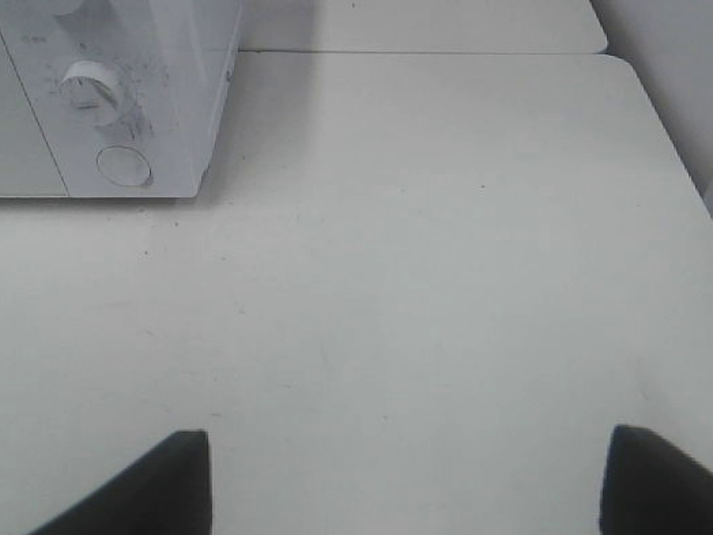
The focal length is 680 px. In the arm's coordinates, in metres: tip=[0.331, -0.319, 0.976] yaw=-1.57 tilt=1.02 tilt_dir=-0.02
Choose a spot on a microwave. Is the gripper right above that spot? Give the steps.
Microwave: at (98, 94)
Spot straight below the gripper: below the image
Gap right in the image ≈ -0.180 m
Gap up in the image ≈ 0.314 m
Image right, in the arm's axes = (cos(yaw), sin(yaw)) = (cos(-1.57), sin(-1.57)) = (0.001, -1.000)
Image up, in the arm's axes = (-sin(yaw), cos(yaw)) = (1.000, 0.001)
Move = gap right × image right + gap up × image up = -0.180 × (0.001, -1.000) + 0.314 × (1.000, 0.001) = (0.314, 0.180) m
Goal = tip + move = (0.331, -0.319) + (0.314, 0.180) = (0.645, -0.139) m
Distance to move = √(0.314² + 0.180²) = 0.362 m
Lined up (within 0.02 m)? 0.362 ≥ 0.02, so no
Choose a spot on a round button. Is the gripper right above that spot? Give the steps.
Round button: at (123, 166)
Spot straight below the gripper: below the image
Gap right in the image ≈ -0.187 m
Gap up in the image ≈ 0.325 m
Image right, in the arm's axes = (cos(yaw), sin(yaw)) = (cos(-1.57), sin(-1.57)) = (0.001, -1.000)
Image up, in the arm's axes = (-sin(yaw), cos(yaw)) = (1.000, 0.001)
Move = gap right × image right + gap up × image up = -0.187 × (0.001, -1.000) + 0.325 × (1.000, 0.001) = (0.325, 0.187) m
Goal = tip + move = (0.331, -0.319) + (0.325, 0.187) = (0.656, -0.132) m
Distance to move = √(0.325² + 0.187²) = 0.375 m
Lined up (within 0.02 m)? 0.375 ≥ 0.02, so no
